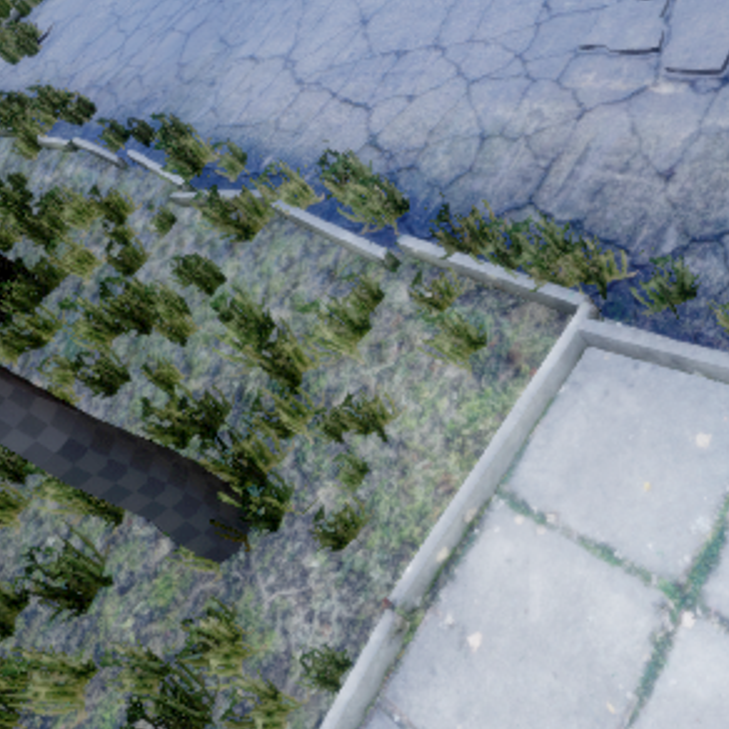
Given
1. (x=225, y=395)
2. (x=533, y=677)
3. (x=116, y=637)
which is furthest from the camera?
(x=225, y=395)

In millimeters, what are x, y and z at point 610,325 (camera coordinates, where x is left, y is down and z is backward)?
(-1169, -194, -3686)

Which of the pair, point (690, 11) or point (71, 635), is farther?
point (71, 635)

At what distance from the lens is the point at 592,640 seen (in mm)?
3251

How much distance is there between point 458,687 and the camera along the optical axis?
352cm

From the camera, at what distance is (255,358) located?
4980 mm

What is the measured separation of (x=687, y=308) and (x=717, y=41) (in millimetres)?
1803

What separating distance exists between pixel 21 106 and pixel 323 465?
29.5ft

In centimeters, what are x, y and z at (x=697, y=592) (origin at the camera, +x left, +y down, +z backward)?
(-128, 85, -308)

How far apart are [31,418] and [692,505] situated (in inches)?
113

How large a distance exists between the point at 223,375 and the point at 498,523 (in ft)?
8.14

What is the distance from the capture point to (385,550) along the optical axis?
4072 mm

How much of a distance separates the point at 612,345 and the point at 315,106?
4058 mm

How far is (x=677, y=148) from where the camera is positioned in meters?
4.11

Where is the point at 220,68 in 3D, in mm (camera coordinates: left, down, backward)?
(1519, -3194, -8373)

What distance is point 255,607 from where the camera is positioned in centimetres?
441

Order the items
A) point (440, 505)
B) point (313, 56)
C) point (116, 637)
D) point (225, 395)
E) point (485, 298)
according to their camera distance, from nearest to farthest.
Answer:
point (440, 505) < point (485, 298) < point (116, 637) < point (225, 395) < point (313, 56)

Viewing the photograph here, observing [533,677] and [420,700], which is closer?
[533,677]

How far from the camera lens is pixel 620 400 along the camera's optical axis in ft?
11.9

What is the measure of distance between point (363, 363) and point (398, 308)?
395 millimetres

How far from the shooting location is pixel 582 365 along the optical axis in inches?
152

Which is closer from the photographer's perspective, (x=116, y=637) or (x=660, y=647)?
(x=660, y=647)

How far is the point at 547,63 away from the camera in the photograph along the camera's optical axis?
5.14 metres
